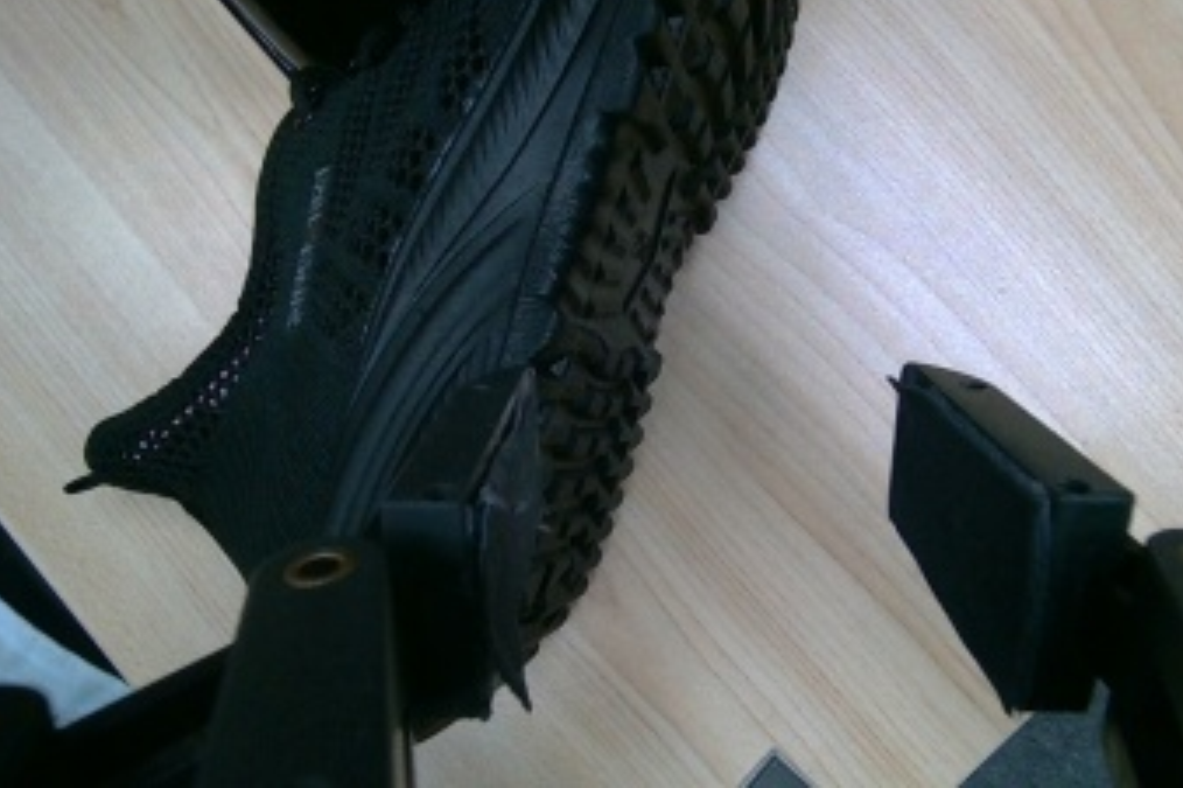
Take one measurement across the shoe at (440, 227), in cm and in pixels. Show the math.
Actual span ≈ 10.7 cm
Edge pixels: (265, 161), (661, 311)
Span in pixels = √((661 - 265)² + (311 - 161)²) = 423 px
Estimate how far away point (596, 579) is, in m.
0.215
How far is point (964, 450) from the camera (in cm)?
8.3
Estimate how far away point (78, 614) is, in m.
0.215
